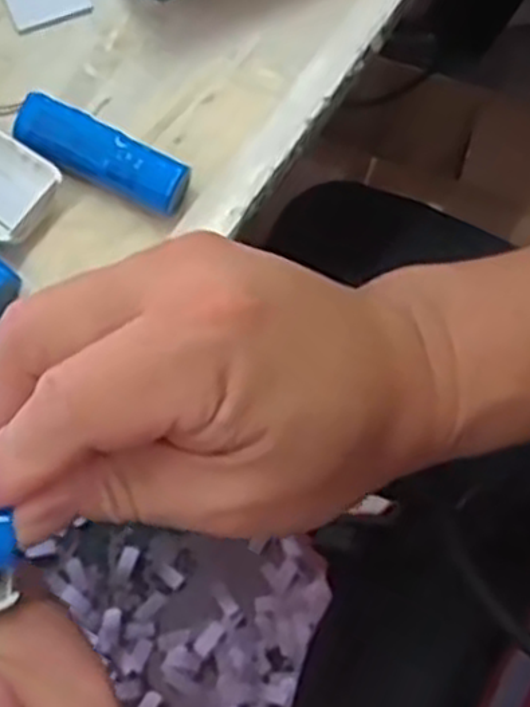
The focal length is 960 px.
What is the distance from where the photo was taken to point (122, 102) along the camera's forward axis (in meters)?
0.402

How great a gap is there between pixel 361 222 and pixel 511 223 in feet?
1.233

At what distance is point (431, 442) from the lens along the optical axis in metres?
0.276

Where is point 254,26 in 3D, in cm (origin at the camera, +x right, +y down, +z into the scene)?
(-0.5, -14.7, 41.7)

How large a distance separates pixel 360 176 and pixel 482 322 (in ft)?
2.323

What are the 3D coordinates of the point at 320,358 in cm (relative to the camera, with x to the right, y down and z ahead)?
(1.3, 0.1, 23.6)

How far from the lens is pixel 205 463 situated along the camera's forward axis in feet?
0.803

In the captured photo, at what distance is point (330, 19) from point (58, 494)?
10.50 inches

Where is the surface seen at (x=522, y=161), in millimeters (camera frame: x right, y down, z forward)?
(256, -194, 966)

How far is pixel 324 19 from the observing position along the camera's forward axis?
16.51 inches

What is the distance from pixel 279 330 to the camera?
23.1cm

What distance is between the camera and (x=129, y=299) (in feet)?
0.783

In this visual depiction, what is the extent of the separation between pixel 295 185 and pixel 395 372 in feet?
2.421

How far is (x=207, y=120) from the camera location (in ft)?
1.301

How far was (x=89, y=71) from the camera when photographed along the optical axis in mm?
404

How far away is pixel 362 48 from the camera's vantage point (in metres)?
0.415
